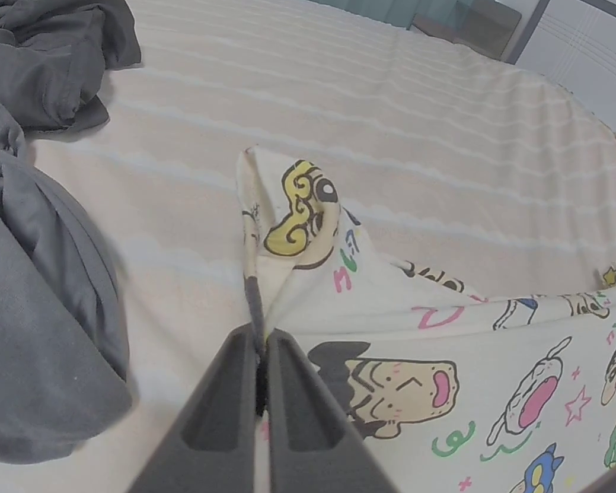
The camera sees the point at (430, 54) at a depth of 28.7 inches.
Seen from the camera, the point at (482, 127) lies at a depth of 19.2 inches.
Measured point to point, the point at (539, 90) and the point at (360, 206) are 28.5 inches apart.
